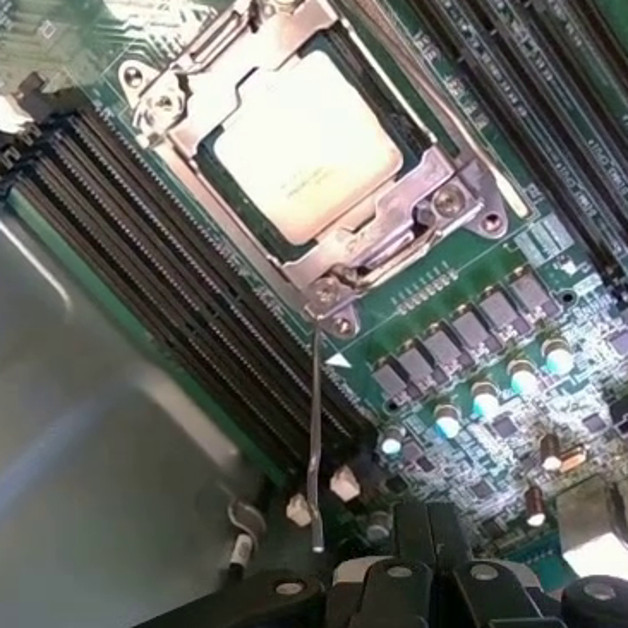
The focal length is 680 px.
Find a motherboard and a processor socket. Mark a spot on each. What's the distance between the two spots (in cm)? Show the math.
Motherboard: at (572, 181), depth: about 18.6 cm
Processor socket: at (285, 120), depth: about 18.5 cm
Offset across the image: about 8.0 cm
Depth offset = 18.6 - 18.5 = 0.1 cm
Distance = sqrt(offset across the image^2 + depth offset^2) = sqrt(8.0^2 + 0.1^2) = 8.0 cm
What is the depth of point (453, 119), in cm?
18.4
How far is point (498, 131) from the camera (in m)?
0.181
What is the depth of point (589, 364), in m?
0.210
